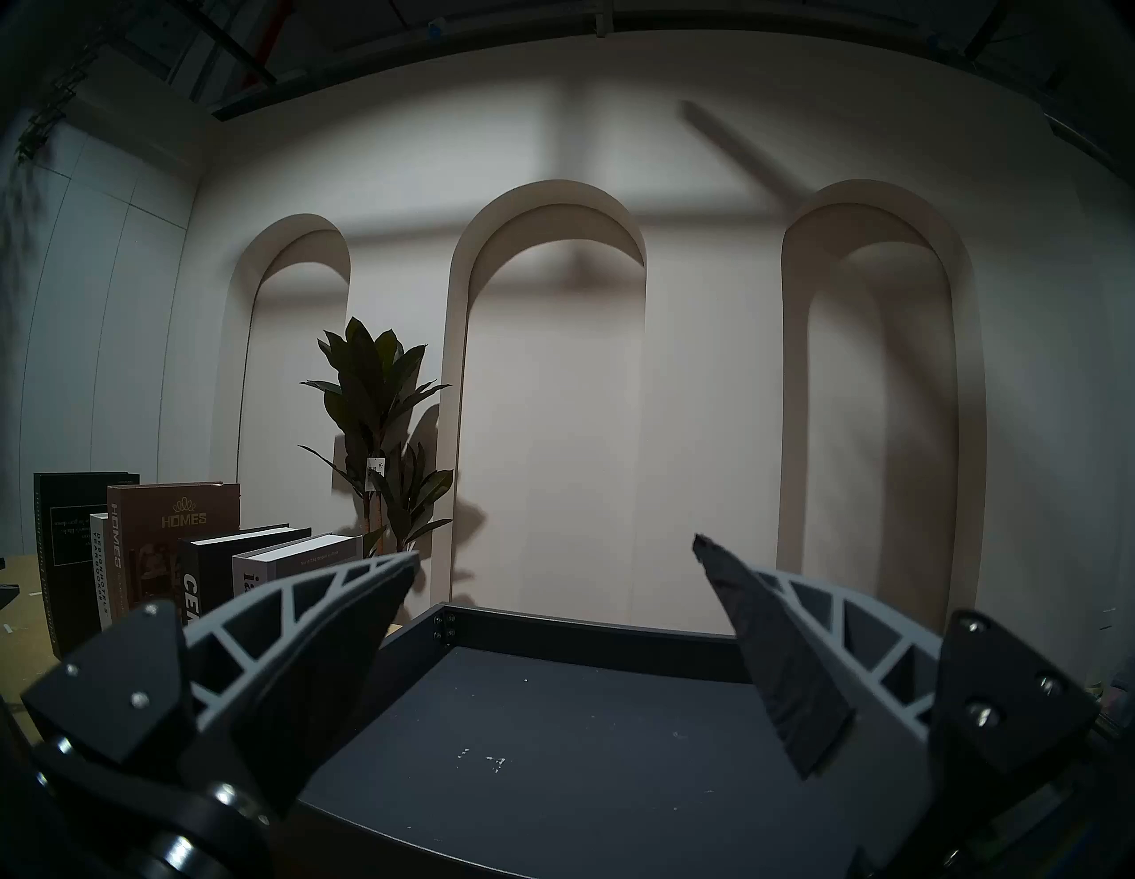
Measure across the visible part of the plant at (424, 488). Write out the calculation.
True size ≈ 26.5 cm
Opposite edges: (385, 502), (452, 479)
Size in the image = √((452 - 385)² + (502 - 479)²) = 71 px
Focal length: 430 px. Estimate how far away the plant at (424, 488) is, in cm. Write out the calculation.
Depth = focal length × true size / size in the image = 430 × 26.5 / 71 = 160.5 cm
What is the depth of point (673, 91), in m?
1.594
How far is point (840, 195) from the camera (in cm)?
153.4
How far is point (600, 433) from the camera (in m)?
1.772
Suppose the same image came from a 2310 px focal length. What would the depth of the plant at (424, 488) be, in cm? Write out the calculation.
Depth = focal length × true size / size in the image = 2310 × 26.5 / 71 = 862.2 cm
